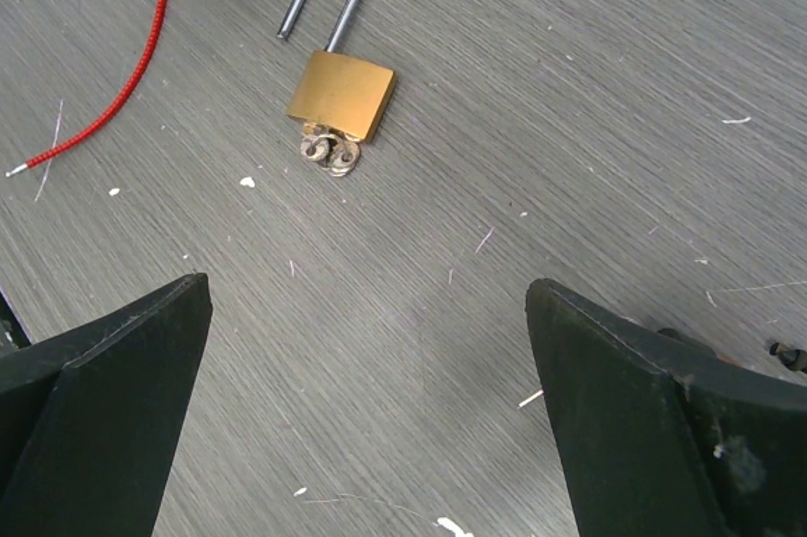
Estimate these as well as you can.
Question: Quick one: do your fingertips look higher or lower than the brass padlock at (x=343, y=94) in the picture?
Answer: Lower.

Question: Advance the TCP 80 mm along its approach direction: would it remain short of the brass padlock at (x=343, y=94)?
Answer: Yes.

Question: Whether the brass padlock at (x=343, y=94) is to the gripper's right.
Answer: No.

